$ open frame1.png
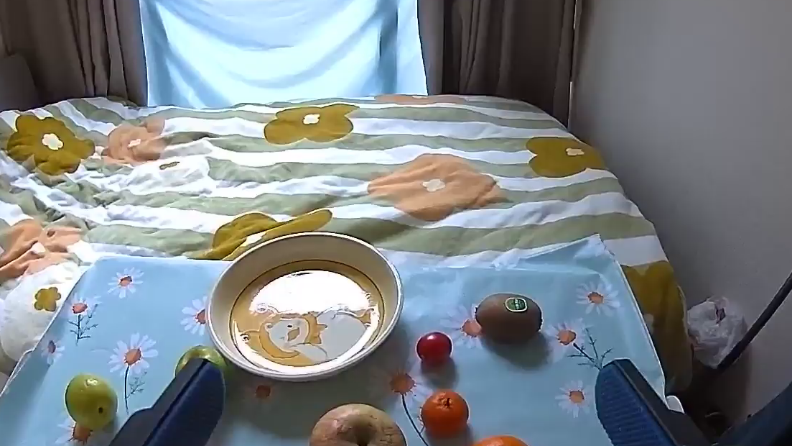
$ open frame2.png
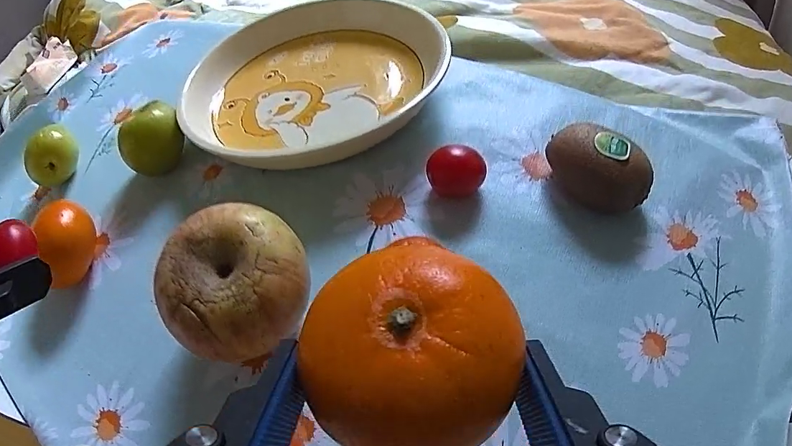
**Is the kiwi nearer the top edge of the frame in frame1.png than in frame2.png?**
no

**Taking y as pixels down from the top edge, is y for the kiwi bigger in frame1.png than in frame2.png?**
yes

